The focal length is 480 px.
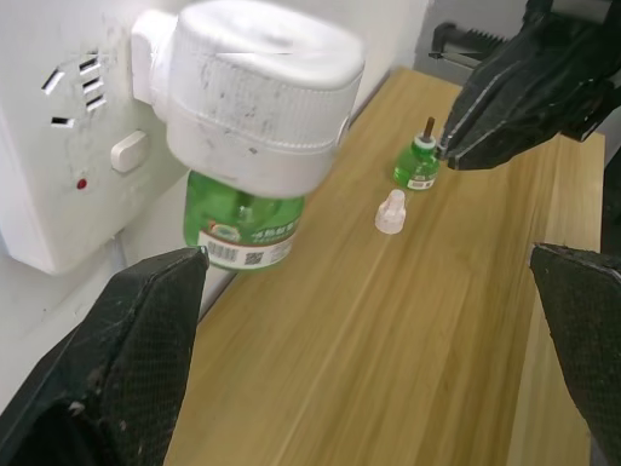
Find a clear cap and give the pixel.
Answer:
(391,211)

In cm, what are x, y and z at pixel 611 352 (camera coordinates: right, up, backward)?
(4.7, -1.9, -7.2)

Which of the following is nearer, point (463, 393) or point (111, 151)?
point (111, 151)

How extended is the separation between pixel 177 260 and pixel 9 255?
119 mm

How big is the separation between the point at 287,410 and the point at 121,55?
255mm

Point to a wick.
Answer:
(429, 127)

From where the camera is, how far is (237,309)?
382mm

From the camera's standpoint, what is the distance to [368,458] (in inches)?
12.33

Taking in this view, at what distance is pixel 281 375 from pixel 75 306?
0.171 meters

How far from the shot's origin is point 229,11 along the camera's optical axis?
0.451 feet

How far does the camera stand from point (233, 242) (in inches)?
6.58

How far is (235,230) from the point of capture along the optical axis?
0.535ft

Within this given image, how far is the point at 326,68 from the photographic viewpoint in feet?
0.420

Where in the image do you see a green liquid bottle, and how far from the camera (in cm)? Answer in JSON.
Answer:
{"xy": [241, 226], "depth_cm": 16.2}

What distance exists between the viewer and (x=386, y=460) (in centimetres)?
31.3

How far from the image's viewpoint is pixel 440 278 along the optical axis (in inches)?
16.36

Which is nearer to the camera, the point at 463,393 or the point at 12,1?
the point at 12,1

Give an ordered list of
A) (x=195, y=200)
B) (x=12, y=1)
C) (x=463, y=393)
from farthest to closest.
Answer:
1. (x=463, y=393)
2. (x=195, y=200)
3. (x=12, y=1)

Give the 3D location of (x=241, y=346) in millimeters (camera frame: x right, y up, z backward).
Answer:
(-51, -85, -361)

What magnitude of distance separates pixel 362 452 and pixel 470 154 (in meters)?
0.249
